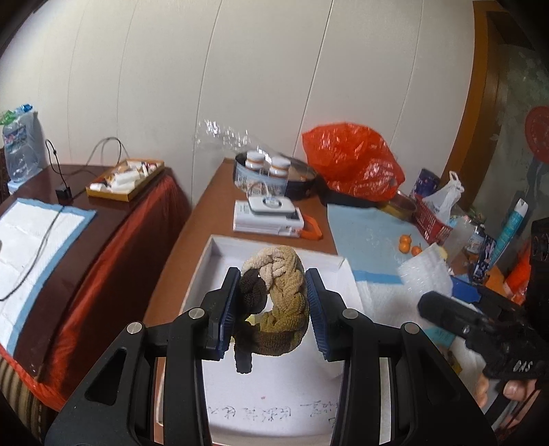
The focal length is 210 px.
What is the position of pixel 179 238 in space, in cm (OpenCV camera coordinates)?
(-17.7, 2.7, 37.9)

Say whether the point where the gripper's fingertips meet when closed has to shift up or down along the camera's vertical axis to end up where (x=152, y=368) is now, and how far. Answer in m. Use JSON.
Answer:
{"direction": "down", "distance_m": 0.019}

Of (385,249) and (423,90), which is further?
(423,90)

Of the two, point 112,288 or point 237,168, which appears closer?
point 112,288

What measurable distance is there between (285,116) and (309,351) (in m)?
0.72

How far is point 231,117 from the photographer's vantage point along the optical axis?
0.70 m

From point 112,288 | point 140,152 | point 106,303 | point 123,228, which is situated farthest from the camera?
point 140,152

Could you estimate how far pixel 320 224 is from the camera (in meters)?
0.54

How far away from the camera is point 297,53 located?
55.7cm

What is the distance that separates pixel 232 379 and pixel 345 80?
88.1 cm

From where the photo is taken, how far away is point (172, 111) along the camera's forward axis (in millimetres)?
664

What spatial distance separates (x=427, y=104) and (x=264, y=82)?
70.3 cm

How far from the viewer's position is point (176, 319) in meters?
0.07

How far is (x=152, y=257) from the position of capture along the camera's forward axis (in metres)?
0.61

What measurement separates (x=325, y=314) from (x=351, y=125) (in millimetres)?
666

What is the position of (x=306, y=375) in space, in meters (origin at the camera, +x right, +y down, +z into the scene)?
(0.045, 0.197, 0.222)

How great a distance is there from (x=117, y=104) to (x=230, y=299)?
0.98m

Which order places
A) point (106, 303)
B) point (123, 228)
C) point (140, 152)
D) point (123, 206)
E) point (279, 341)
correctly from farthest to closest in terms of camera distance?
point (140, 152)
point (123, 206)
point (123, 228)
point (106, 303)
point (279, 341)

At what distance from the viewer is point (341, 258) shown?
1.227 ft

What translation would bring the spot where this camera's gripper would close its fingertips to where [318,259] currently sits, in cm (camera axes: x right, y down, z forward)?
(8.5, 3.0, 24.6)

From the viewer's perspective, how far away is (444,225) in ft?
1.70

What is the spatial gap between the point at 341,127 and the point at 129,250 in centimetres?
72.7

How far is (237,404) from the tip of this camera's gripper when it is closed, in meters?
0.18

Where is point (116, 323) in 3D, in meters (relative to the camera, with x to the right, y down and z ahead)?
(-0.384, 0.244, 0.374)

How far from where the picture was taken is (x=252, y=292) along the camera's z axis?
0.10 metres

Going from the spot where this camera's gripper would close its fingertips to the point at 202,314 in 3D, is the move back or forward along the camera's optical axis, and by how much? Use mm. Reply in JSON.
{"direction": "back", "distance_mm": 54}

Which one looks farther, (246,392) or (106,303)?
(106,303)
